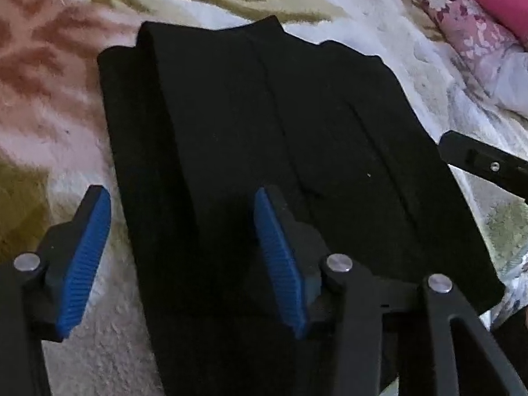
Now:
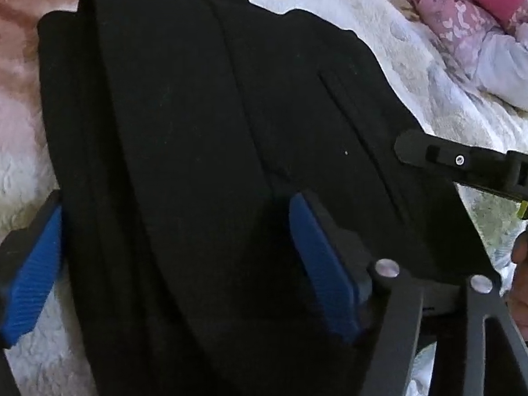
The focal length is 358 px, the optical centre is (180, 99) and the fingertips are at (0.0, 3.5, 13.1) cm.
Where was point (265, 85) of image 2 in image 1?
[304, 116]
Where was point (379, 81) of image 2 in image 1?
[401, 104]
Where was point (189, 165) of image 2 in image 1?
[244, 188]
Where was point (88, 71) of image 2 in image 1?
[150, 103]
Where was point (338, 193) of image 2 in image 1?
[365, 211]
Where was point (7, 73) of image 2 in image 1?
[72, 101]
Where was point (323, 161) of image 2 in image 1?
[351, 183]
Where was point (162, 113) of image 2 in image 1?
[221, 144]
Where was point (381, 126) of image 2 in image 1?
[403, 148]
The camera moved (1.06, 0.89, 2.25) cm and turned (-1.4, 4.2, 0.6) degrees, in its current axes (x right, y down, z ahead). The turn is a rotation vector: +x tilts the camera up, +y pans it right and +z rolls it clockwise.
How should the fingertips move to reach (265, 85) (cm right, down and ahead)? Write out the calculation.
Match in image 1: (304, 116)
Lens distortion: too large to triangulate
Depth: about 14.8 cm
Right of the camera = (x - centre x) * depth / focal length = (265 - 180) * 14.8 / 358 = 3.5 cm
Down from the camera = (y - centre y) * depth / focal length = (85 - 99) * 14.8 / 358 = -0.6 cm
Offset = (right, down, depth) - fingertips = (3.5, -0.6, 14.8) - (0.0, 3.5, 13.1) = (3.5, -4.1, 1.7) cm
Between the fingers? no
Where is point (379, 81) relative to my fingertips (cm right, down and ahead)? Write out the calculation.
Match in image 1: (401, 104)
Lens distortion: too large to triangulate
Depth: about 20.5 cm
Right of the camera: about 12.8 cm
Down from the camera: about -1.2 cm
Offset = (right, down, depth) - fingertips = (12.8, -1.2, 20.5) - (0.0, 3.5, 13.1) = (12.8, -4.7, 7.4) cm
Between the fingers? no
